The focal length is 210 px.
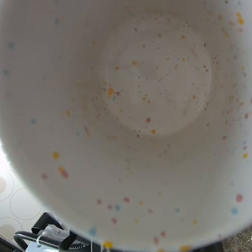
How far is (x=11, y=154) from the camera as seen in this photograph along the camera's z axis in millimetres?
65

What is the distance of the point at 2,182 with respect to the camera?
0.83 metres

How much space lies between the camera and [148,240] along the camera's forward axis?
0.06 m

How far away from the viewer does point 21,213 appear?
83.0 centimetres

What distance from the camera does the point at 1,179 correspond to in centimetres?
82.5

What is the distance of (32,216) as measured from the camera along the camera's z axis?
2.715 ft

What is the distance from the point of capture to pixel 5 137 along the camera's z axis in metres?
0.07

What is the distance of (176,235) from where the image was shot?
0.06 meters

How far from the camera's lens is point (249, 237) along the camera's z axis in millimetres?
485
